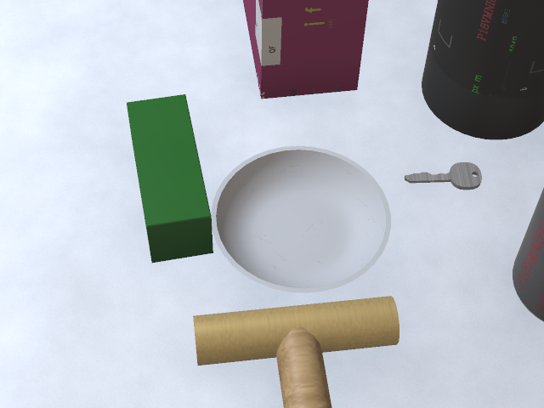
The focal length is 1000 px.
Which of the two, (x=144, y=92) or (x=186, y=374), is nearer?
(x=186, y=374)

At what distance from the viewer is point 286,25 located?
0.613 metres

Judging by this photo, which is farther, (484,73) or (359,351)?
(484,73)

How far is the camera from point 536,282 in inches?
21.57

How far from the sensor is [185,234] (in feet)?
1.870

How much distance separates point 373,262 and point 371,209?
43 millimetres

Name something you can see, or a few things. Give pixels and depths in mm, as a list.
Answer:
- key [455,176]: 626 mm
- hammer [297,340]: 530 mm

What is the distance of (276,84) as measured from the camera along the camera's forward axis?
25.78 inches

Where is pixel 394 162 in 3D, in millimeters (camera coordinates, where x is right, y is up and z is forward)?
(78, 26, 635)

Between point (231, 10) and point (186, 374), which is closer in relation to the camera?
point (186, 374)

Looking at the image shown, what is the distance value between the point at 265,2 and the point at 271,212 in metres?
0.126

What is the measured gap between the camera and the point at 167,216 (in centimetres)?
56.1

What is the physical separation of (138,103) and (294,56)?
0.342 feet

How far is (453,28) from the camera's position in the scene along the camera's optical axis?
0.597m

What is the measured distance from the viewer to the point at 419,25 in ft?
2.326

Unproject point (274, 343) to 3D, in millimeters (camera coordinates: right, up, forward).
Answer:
(1, -75, 534)

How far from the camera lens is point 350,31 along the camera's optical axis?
62.5 centimetres

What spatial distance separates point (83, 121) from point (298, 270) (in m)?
0.180
